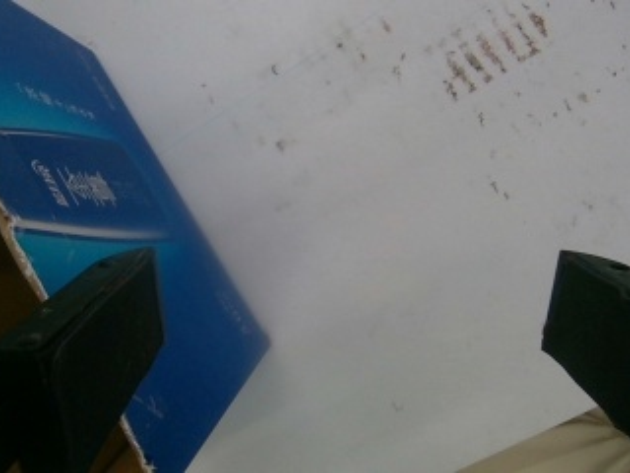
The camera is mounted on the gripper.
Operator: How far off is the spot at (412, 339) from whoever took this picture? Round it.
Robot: 30cm.
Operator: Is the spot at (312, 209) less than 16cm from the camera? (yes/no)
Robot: No.
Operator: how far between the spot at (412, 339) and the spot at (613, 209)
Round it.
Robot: 16cm.
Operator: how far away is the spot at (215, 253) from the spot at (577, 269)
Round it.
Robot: 25cm.
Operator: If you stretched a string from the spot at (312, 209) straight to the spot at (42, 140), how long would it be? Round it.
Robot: 17cm.
